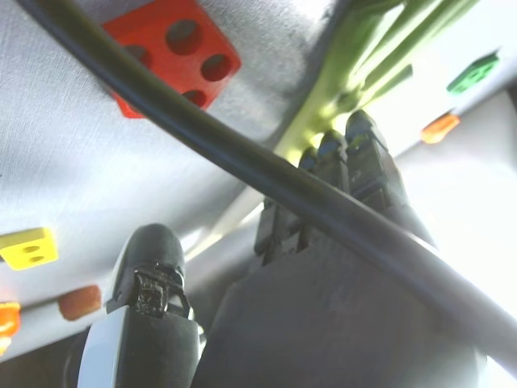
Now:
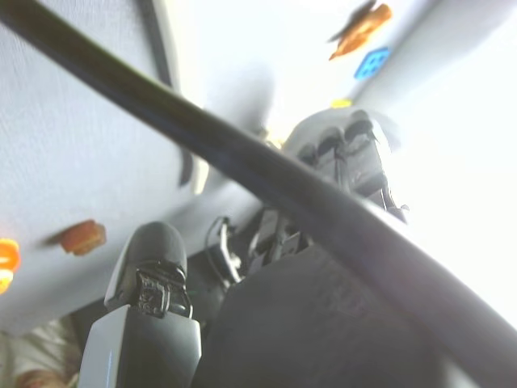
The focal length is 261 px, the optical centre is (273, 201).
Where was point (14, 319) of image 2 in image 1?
out of view
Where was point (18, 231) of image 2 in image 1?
[26, 296]
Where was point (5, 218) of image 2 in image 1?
[29, 286]
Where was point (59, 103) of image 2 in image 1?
[157, 209]
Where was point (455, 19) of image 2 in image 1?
[408, 169]
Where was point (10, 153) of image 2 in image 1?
[89, 239]
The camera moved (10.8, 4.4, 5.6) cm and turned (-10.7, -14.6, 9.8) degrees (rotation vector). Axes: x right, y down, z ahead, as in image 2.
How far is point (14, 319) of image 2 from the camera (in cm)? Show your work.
Match in image 1: out of view, so can't triangulate
Estimated depth ≈ 45.8 cm
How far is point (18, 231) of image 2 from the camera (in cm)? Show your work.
Match in image 1: (26, 296)
Lens distortion: too large to triangulate
Estimated depth ≈ 26.6 cm
